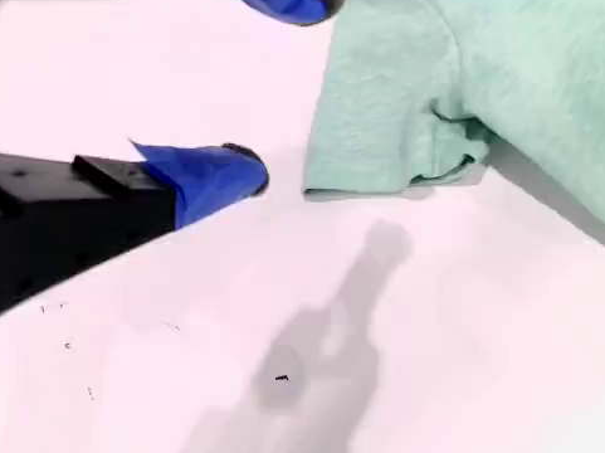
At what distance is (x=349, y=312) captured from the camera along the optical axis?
0.476ft

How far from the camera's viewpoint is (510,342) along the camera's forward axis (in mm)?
118

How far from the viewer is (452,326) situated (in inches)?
5.00

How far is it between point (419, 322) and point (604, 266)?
0.04 m

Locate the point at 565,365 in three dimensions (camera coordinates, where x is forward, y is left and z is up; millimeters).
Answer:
(110, -58, -31)

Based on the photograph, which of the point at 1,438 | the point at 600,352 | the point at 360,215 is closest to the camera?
the point at 600,352

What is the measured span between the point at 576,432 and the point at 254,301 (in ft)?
0.32

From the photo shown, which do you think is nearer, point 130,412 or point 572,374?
point 572,374

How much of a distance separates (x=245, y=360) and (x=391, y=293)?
0.06 metres

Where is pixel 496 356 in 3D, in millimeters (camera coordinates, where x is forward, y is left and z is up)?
(119, -46, -31)

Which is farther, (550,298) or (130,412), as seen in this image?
(130,412)

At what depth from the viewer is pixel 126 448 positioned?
0.609ft

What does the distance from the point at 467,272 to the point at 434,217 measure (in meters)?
0.02

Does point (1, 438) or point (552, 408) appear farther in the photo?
point (1, 438)

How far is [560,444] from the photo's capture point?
10.7 centimetres

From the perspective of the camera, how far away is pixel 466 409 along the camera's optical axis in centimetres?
12.0

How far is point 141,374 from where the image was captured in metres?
0.19

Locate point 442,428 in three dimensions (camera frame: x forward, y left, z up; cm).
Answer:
(12.2, -3.4, -4.9)

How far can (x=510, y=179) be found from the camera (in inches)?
4.98

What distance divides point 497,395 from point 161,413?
0.12 meters

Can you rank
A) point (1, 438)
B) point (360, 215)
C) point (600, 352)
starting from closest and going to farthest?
point (600, 352), point (360, 215), point (1, 438)

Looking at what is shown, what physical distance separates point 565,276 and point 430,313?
0.03 metres

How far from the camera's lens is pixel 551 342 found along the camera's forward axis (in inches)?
4.45
